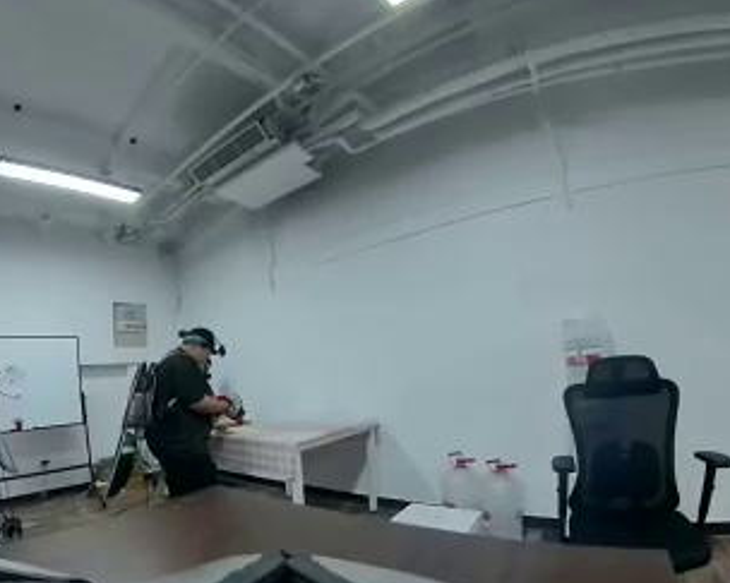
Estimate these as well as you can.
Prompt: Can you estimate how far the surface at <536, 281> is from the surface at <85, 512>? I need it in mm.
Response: 4635 mm

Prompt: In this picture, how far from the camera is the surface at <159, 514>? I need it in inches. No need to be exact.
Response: 33 in

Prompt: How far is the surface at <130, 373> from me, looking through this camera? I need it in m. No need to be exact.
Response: 4.20 m

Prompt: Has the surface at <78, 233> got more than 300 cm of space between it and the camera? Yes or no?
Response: Yes

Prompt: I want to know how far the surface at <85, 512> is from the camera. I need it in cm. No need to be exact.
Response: 253 cm

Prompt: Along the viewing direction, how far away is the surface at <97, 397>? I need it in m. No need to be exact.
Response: 3.71 m

